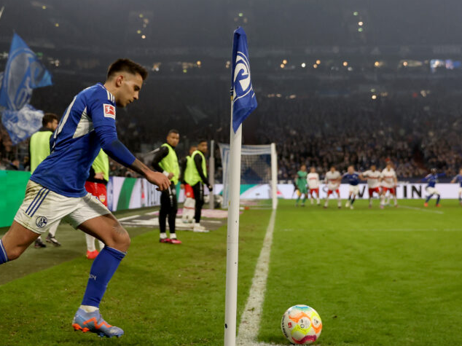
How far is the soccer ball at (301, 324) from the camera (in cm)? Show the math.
Edges: (281, 324), (322, 324)
Actual size ≈ 28.2 cm
Size in the image = 322 - 281 = 41 px
Focal length ≈ 540 px
Depth = focal length * actual size / size in the image = 540 * 28.2 / 41 = 371.4 cm
